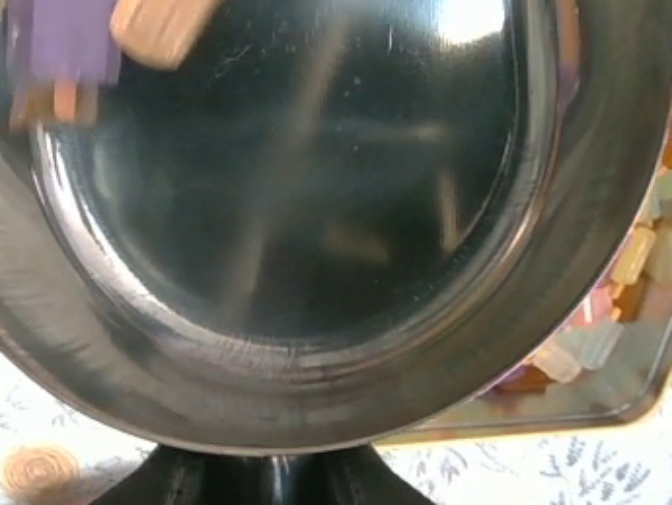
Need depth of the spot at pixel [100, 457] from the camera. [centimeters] 36.0 centimeters
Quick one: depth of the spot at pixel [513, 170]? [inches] 4.6 inches
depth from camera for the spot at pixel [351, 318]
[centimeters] 11.6 centimeters
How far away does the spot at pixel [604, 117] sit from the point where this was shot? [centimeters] 11.5 centimeters
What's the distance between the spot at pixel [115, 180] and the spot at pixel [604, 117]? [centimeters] 7.2 centimeters
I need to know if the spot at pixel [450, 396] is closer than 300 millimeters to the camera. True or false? true
